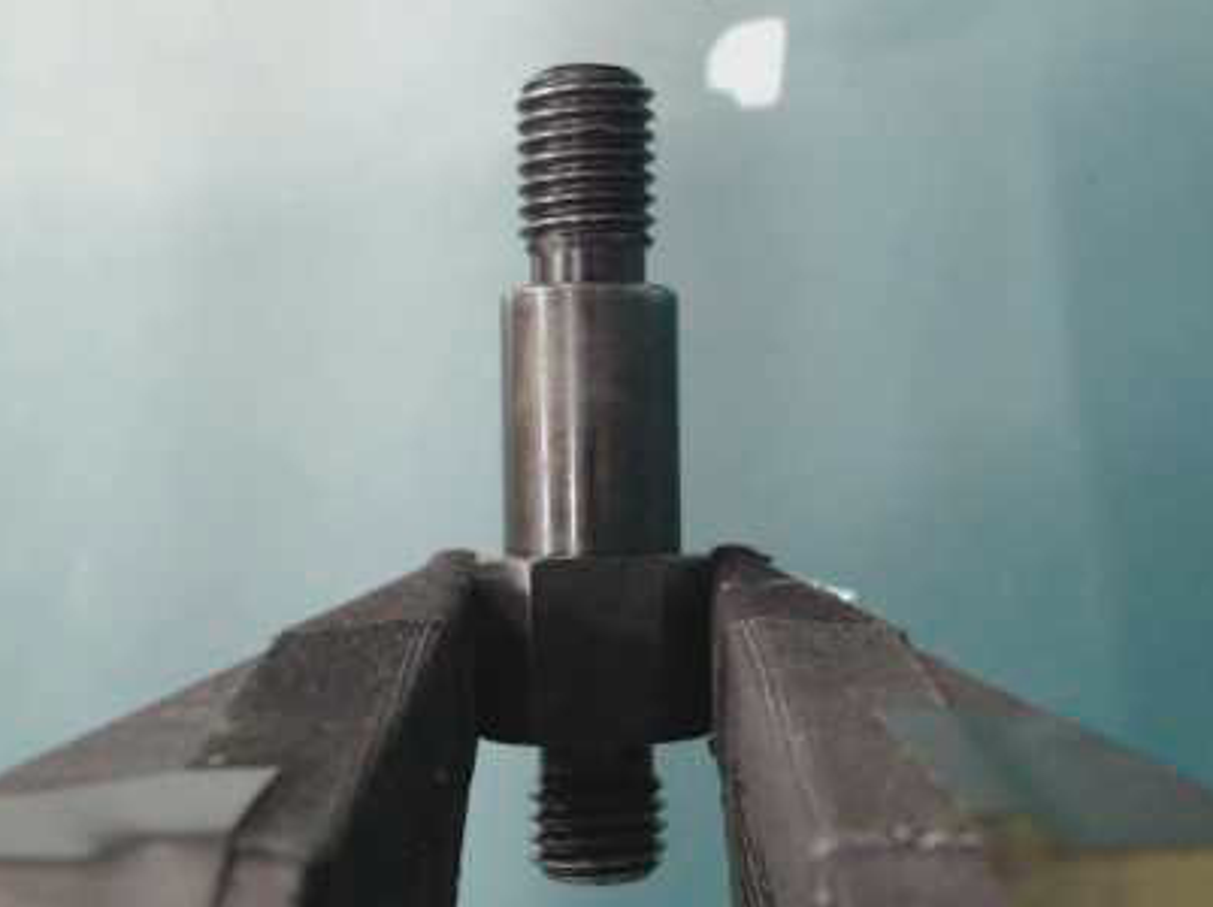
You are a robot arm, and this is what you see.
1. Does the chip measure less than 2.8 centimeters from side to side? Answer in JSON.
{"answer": true}
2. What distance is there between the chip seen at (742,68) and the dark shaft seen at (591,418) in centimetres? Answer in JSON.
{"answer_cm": 15.1}
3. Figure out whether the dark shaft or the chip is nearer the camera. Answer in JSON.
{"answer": "dark shaft"}
